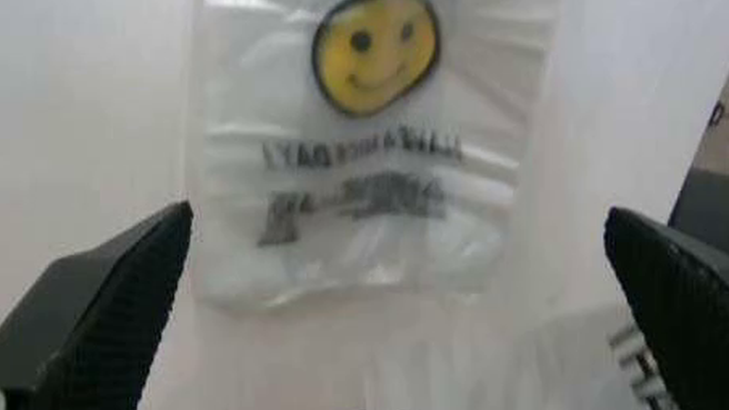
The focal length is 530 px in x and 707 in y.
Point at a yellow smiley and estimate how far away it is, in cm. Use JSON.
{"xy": [378, 39], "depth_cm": 43.3}
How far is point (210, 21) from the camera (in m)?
0.388
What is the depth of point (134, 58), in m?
0.397
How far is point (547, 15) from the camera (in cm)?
42.1
